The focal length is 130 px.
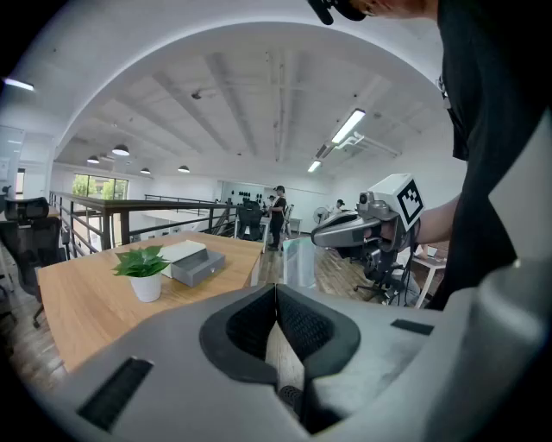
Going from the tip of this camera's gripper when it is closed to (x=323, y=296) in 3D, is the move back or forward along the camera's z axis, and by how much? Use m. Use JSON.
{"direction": "back", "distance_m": 0.028}

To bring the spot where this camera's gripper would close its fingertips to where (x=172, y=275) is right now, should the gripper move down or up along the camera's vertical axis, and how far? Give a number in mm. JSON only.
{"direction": "down", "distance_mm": 167}

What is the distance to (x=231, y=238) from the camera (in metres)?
1.154

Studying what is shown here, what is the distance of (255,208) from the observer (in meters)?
2.607

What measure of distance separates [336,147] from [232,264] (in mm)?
3562

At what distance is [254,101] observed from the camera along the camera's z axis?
244.7 cm

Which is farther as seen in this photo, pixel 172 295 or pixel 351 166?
pixel 351 166

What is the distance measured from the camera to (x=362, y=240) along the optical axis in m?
0.178

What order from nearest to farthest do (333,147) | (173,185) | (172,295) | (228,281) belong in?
(172,295), (228,281), (333,147), (173,185)

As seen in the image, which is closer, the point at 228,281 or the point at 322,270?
the point at 228,281

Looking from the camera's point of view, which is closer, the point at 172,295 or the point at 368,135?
the point at 172,295

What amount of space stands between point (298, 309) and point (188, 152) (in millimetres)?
7341

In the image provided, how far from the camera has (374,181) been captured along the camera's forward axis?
10.120ft

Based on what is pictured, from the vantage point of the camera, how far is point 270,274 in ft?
7.071

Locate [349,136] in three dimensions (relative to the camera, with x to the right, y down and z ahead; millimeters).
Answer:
(1632, -1852, 2345)

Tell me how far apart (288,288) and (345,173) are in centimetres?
580.6

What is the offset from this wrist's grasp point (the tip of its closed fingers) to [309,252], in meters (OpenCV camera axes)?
(0.047, -0.002, 0.096)

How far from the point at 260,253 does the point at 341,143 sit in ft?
10.599

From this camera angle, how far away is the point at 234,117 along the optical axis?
2984 millimetres

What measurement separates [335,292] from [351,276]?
79.4 cm

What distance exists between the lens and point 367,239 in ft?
0.591

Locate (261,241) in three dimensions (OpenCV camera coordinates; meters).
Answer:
(-0.320, 0.476, 3.004)

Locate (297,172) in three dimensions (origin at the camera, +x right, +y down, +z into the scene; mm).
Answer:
(1017, -2295, 5865)

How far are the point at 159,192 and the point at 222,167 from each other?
11.959 feet

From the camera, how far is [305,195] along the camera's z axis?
590.4 cm

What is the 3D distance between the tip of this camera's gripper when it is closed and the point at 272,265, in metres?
2.541

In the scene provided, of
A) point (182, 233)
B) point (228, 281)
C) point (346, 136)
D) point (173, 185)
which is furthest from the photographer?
point (173, 185)
